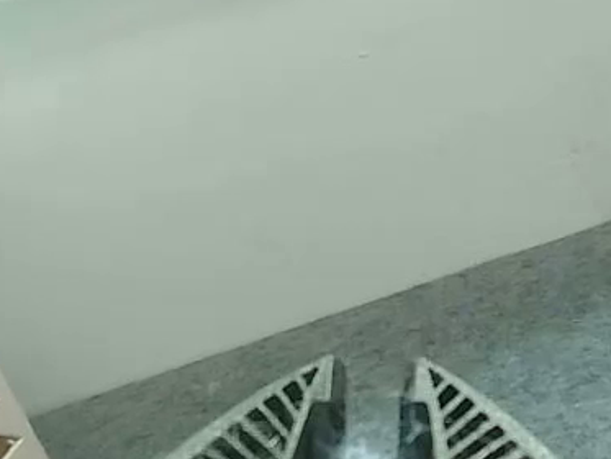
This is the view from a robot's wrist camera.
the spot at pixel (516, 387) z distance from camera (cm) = 36.0
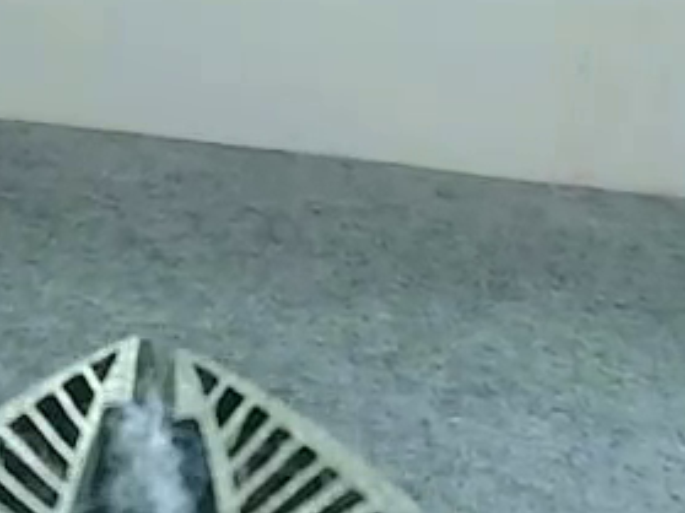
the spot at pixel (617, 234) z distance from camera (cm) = 48.3
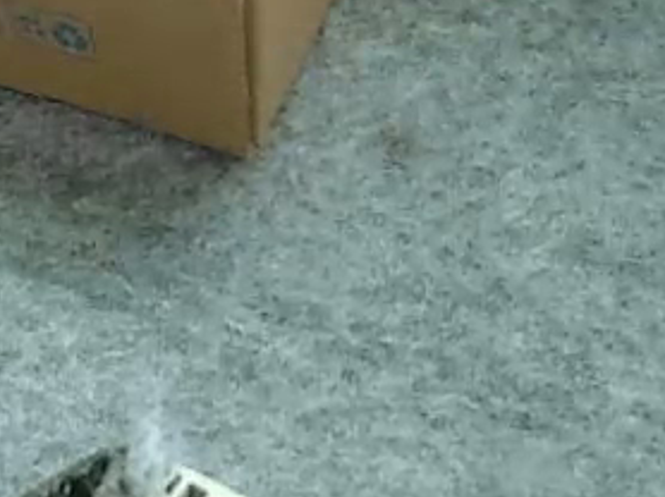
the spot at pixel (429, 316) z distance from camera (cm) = 21.5
